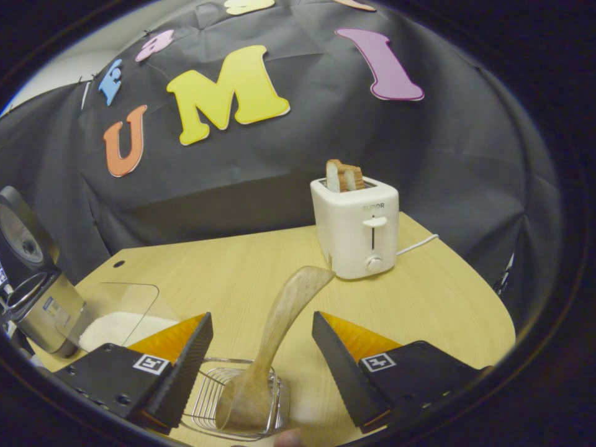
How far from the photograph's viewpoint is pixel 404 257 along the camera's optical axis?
379mm

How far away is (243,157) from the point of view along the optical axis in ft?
1.691

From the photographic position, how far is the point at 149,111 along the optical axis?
1.597ft

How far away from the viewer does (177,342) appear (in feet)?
0.258

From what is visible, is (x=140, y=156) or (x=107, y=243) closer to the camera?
(x=140, y=156)

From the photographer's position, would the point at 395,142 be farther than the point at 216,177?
No

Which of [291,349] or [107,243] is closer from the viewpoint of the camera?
[291,349]

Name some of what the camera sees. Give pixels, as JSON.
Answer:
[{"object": "wooden spoon", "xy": [277, 329]}]

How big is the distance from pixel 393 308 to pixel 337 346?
22.3cm

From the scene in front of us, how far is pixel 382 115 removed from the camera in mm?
416

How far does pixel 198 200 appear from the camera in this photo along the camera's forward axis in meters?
0.586

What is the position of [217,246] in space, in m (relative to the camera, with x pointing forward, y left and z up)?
(0.562, 0.234, -0.075)

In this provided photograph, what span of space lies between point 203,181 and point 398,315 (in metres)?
0.609

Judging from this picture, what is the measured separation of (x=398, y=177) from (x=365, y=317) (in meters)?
0.420

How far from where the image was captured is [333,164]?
39.7cm

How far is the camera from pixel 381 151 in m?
0.470

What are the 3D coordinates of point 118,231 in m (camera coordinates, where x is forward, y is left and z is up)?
(0.708, 0.858, -0.021)

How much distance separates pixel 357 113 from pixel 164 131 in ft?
1.930
